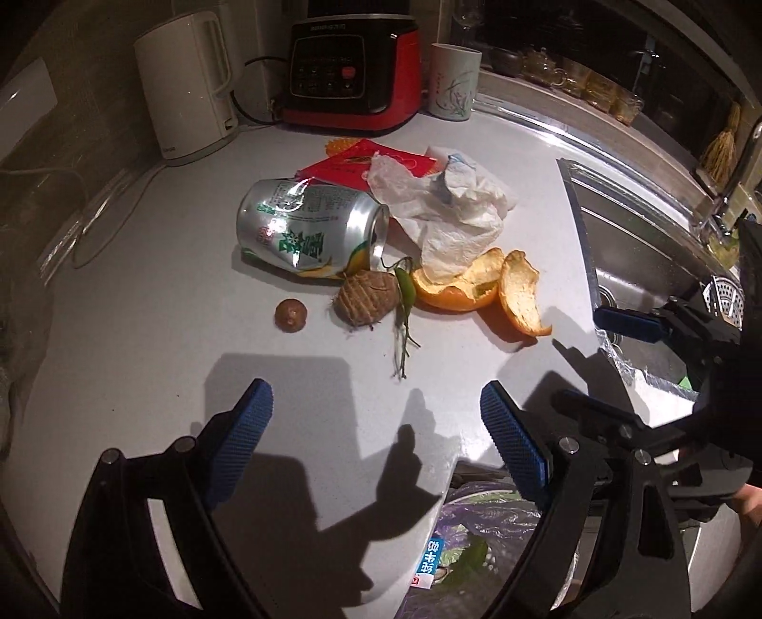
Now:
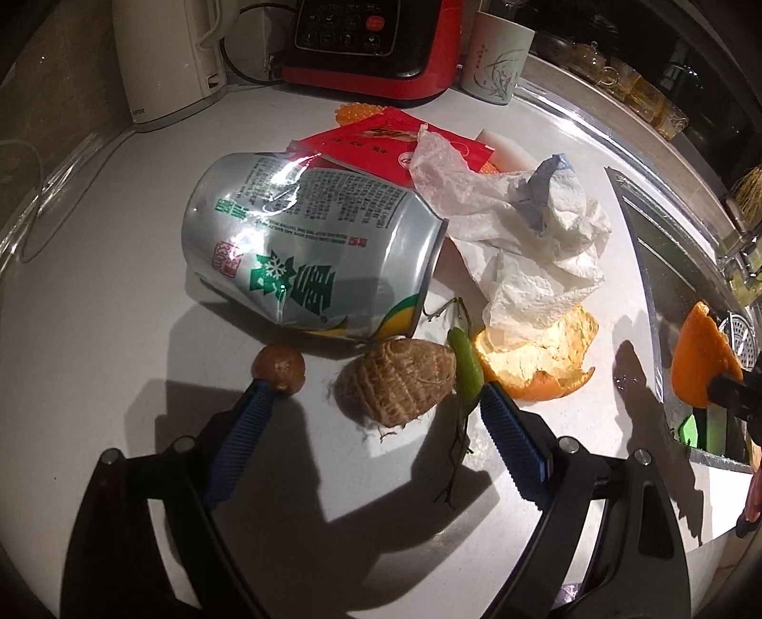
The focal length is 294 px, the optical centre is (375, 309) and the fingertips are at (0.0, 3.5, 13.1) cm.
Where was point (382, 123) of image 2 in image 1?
[357, 152]
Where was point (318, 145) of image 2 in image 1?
[314, 171]
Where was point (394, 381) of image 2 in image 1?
[359, 289]
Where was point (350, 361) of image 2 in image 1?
[339, 295]
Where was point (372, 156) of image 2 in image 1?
[347, 176]
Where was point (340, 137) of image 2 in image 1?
[327, 165]
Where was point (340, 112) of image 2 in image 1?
[328, 146]
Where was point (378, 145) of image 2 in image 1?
[350, 168]
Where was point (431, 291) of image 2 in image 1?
[386, 251]
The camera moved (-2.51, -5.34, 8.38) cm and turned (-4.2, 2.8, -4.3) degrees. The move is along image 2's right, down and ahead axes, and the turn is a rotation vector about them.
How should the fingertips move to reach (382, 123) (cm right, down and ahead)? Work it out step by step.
Match in image 1: (357, 152)
Lens distortion: too large to triangulate
Estimated depth ≈ 18.4 cm
Right of the camera ≈ 0.5 cm
Down from the camera ≈ -13.6 cm
Offset = (right, down, depth) - fingertips = (0.5, -13.6, 18.4) - (0.0, 3.5, 13.1) = (0.5, -17.1, 5.3) cm
Between the fingers? no
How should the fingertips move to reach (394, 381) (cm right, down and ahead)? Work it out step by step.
Match in image 1: (359, 289)
Lens distortion: small
Corrected for the turn = (359, 289) rotated by (4.2, -2.8, 4.3) degrees = (347, 265)
Parallax in y = 265 - 381 = -116 px
Pixels from centre = 265 - 309 = -44 px
Depth = (focal length × move down - pixels from centre × move ahead) / parallax = (294 × (-5.34) - (-44) × 8.38) / (-116) = (-1569.96 - (-368.72)) / (-116) = -1201.24 / (-116) = 10.4 cm
Right of the camera = (x - centre x) × depth / focal length = (394 - 375) × 10.4 / 294 = 0.7 cm
Down from the camera = (y - centre y) × depth / focal length = (381 - 309) × 10.4 / 294 = 2.5 cm
Offset = (right, down, depth) - fingertips = (0.7, 2.5, 10.4) - (0.0, 3.5, 13.1) = (0.7, -1.0, -2.7) cm
Between the fingers? maybe
